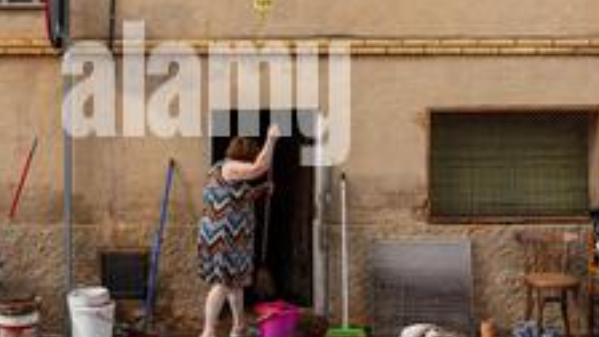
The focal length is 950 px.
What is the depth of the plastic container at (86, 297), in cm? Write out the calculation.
Endpoints: (66, 297), (110, 296)
Physical size: about 38.5 cm
Size in the image = sqrt((110 - 66)^2 + (297 - 296)^2) = 44 px
Depth = focal length * physical size / size in the image = 950 * 38.5 / 44 = 831.2 cm
